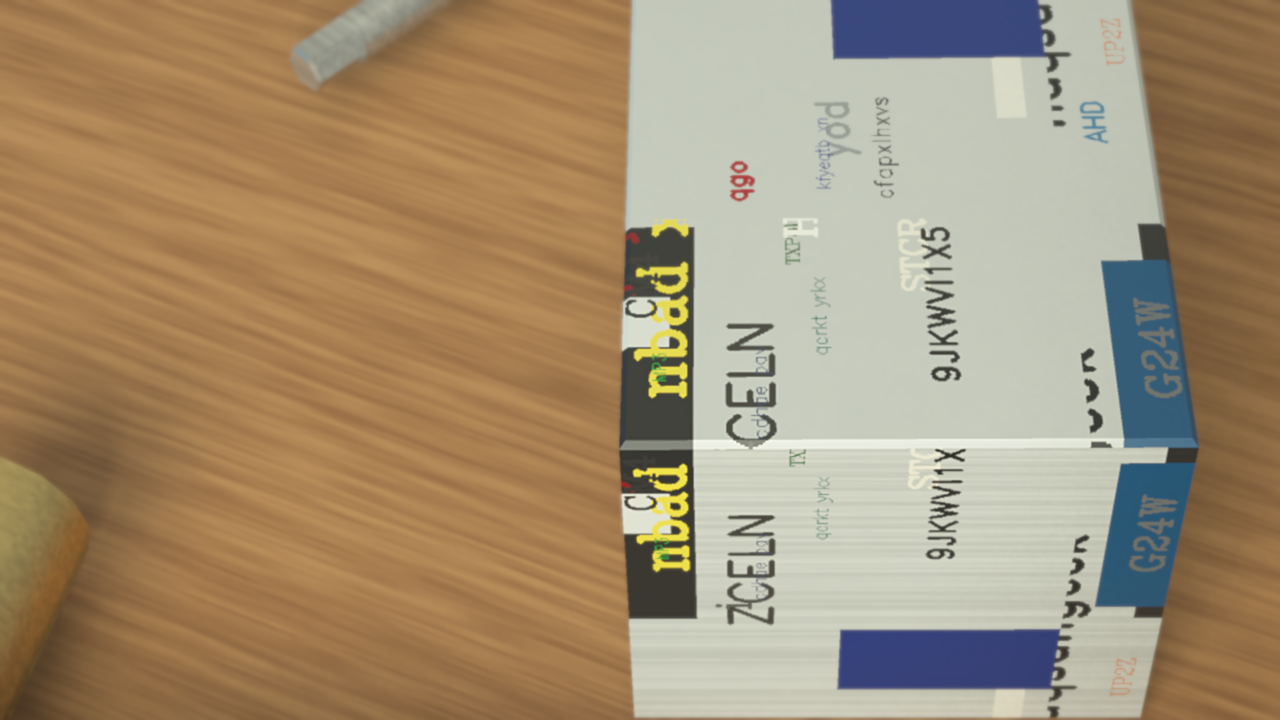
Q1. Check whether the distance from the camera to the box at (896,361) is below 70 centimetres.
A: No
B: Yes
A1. B

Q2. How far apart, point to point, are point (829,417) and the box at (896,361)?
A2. 1.2 centimetres

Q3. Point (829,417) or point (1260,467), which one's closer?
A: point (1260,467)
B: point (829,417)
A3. B

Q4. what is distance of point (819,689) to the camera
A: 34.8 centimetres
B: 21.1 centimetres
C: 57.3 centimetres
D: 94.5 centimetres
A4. A

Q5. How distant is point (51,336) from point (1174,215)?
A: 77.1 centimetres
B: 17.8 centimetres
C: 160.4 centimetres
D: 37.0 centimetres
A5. B

